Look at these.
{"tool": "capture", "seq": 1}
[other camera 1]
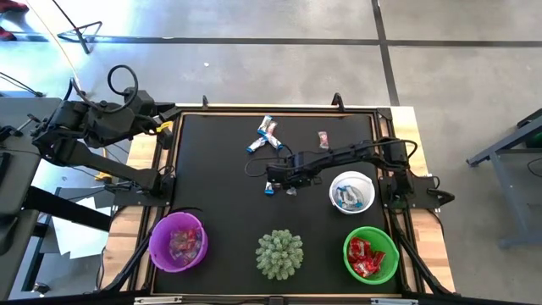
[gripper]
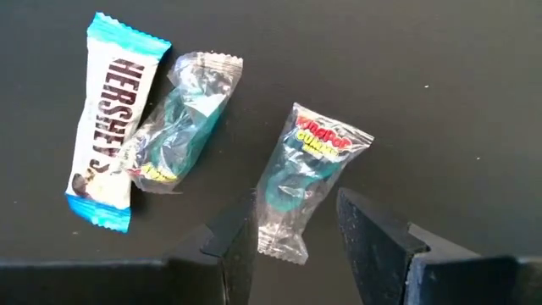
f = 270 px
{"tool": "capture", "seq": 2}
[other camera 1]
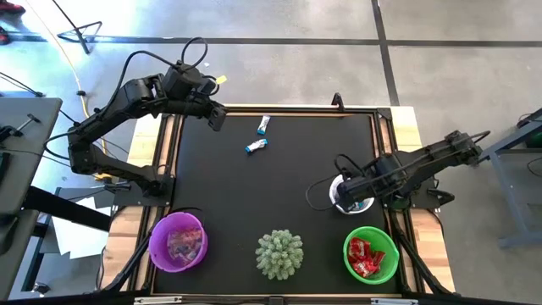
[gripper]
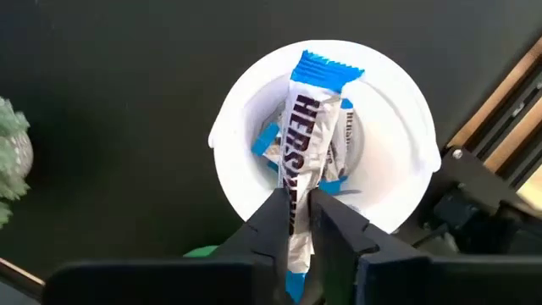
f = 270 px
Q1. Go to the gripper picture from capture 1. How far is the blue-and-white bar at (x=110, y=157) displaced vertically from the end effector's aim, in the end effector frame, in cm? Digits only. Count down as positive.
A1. -1.1

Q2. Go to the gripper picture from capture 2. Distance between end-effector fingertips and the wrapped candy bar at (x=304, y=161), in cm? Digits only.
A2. 2.1

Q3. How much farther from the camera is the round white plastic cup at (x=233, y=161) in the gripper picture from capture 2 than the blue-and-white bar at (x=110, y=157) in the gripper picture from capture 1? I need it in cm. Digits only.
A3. 7.9

